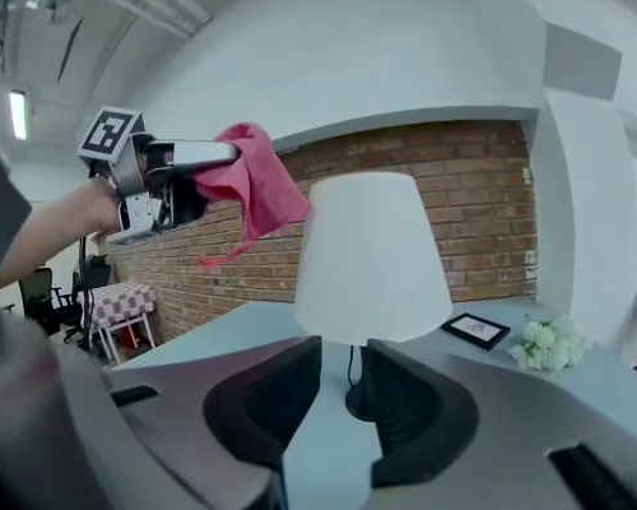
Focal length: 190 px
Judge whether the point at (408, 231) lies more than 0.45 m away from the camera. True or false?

false

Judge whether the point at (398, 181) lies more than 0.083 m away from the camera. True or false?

true

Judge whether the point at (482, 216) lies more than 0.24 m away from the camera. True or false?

true

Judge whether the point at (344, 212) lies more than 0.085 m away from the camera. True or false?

true

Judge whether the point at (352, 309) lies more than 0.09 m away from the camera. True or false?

true

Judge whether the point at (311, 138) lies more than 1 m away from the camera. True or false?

false

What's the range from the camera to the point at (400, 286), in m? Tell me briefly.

Its depth is about 0.175 m.

